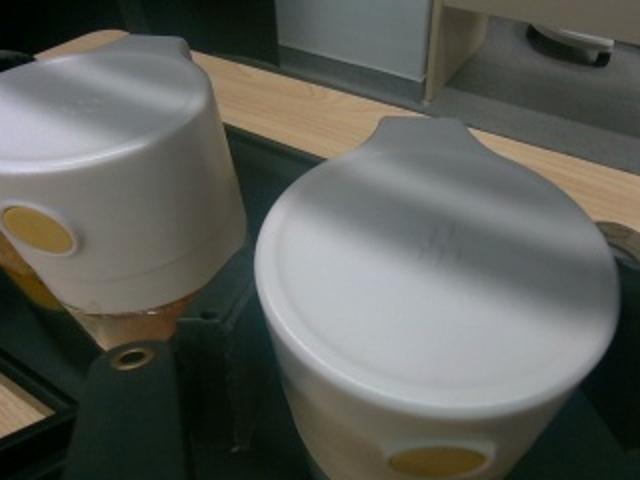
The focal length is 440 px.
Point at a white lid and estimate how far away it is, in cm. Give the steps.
Position in the image: (435, 267)
Opposite edges: (295, 186), (583, 376)
Span in pixels = sqrt((583 - 295)^2 + (376 - 186)^2) = 345 px
Actual span ≈ 5.5 cm
Depth = focal length * actual span / span in pixels = 440 * 5.5 / 345 = 7.0 cm
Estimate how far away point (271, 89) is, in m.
0.40
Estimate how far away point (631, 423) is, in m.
0.07
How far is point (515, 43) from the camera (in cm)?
196.9
